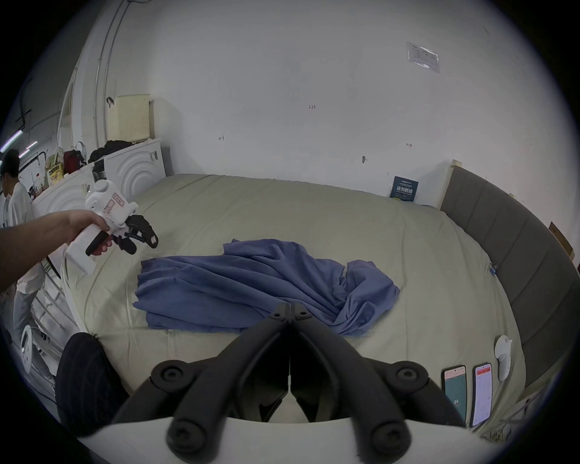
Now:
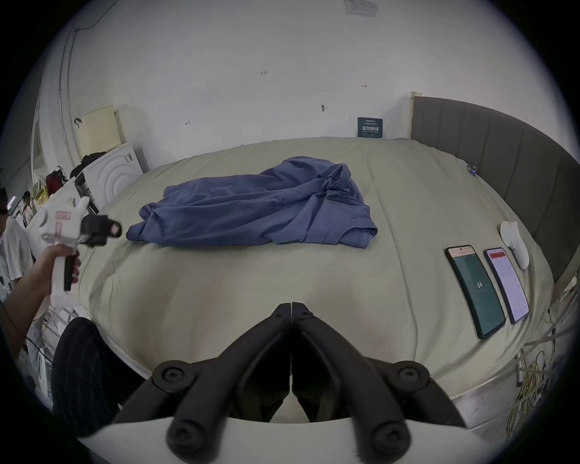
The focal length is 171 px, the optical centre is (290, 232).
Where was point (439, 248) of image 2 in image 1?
[439, 366]
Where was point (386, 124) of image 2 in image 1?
[420, 187]
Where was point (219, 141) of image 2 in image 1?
[250, 166]
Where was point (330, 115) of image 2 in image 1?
[367, 168]
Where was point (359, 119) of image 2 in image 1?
[396, 178]
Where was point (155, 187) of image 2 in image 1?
[177, 207]
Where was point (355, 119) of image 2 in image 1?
[392, 178]
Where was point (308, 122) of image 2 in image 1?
[345, 171]
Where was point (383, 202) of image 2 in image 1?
[408, 316]
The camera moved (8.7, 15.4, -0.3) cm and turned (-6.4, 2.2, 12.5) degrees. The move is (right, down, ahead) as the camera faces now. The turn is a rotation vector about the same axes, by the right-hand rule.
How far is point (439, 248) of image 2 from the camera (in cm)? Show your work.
Same point in image 1: (439, 366)
Lens distortion: too large to triangulate
Estimated depth ≈ 21.4 cm
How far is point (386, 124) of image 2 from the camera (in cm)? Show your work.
Same point in image 1: (420, 187)
Lens distortion: too large to triangulate
Estimated depth ≈ 87.0 cm
